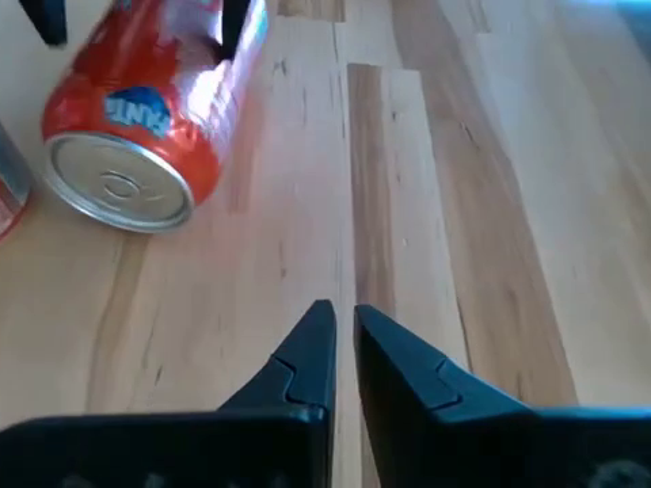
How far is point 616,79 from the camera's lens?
0.952 ft

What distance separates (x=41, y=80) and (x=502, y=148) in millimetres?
244

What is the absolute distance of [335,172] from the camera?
0.707ft

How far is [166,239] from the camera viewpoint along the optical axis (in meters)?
0.184

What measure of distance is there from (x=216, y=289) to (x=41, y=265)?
6.9 cm

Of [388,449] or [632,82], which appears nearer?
[388,449]

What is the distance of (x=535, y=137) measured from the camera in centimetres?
25.0

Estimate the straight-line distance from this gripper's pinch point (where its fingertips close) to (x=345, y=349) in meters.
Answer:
0.065

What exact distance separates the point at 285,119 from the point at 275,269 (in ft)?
0.288

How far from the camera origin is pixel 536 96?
0.269m

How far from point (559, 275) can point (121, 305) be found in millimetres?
189

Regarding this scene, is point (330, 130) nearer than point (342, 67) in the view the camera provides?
Yes

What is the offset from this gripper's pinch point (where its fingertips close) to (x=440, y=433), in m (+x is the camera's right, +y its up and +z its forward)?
(0.007, -0.005, -0.054)

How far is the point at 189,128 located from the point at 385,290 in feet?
0.330

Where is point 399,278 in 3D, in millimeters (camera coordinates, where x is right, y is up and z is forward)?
(32, -15, 190)

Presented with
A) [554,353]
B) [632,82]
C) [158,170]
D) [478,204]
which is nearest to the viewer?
[158,170]

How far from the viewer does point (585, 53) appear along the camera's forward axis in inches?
11.86

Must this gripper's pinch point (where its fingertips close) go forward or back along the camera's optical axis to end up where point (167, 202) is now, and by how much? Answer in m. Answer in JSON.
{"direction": "forward", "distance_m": 0.047}

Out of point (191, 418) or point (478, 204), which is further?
point (478, 204)

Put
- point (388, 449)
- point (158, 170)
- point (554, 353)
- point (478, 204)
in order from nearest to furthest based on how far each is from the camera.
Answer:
point (388, 449) < point (158, 170) < point (554, 353) < point (478, 204)

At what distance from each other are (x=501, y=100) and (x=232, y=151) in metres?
0.162

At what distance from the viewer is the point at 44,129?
14.0cm

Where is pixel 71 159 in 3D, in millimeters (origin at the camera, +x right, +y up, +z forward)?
(-85, 28, 143)

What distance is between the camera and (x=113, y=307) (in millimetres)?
165

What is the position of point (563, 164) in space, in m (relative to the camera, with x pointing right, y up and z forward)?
(0.129, 0.043, 0.242)

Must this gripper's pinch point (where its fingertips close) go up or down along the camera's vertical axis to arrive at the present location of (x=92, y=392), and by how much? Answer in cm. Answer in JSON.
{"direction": "down", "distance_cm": 3.3}

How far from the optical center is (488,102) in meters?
0.260
